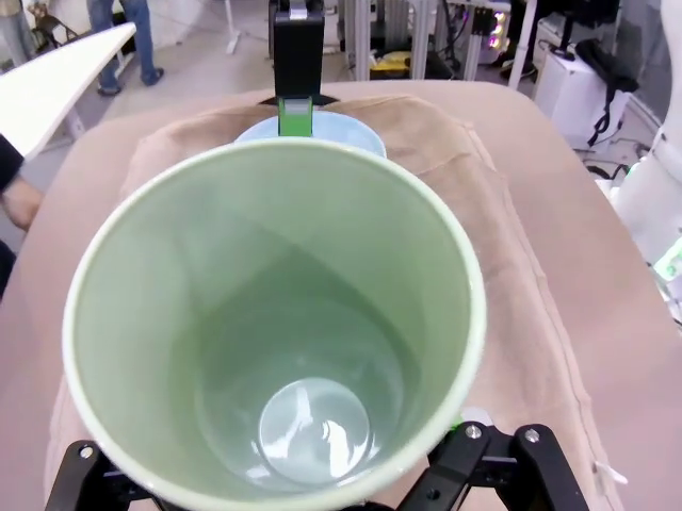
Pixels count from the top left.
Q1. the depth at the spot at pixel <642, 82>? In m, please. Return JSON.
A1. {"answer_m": 2.206}

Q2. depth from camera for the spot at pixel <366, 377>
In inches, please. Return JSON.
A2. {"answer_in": 6.6}

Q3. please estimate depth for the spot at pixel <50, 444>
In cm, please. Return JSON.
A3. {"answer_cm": 19.6}

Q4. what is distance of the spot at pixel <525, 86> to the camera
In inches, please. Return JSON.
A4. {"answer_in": 83.9}

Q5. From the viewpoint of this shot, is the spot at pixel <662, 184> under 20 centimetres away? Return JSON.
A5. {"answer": false}

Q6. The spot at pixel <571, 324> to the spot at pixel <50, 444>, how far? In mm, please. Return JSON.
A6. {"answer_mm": 383}

